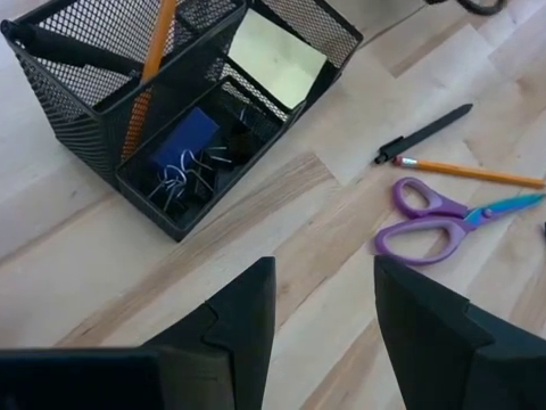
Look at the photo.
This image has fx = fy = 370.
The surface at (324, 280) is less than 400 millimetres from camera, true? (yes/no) Yes
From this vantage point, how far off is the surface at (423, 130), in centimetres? 33.4 centimetres
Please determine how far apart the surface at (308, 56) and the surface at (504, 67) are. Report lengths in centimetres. 25.7 centimetres
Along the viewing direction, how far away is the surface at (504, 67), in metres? 0.408 metres
